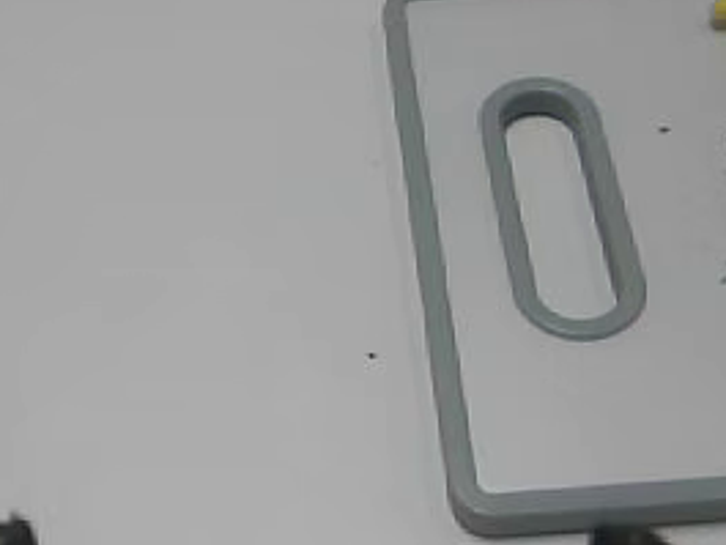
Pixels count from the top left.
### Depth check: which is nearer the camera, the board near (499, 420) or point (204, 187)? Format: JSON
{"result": "board near (499, 420)"}

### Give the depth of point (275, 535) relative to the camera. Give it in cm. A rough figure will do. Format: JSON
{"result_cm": 38}

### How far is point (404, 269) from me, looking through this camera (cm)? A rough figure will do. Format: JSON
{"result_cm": 43}

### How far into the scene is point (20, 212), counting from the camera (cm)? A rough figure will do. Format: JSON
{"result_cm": 46}

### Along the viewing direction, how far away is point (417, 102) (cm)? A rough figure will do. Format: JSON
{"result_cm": 47}

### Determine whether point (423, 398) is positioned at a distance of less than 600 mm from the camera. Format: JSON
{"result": true}

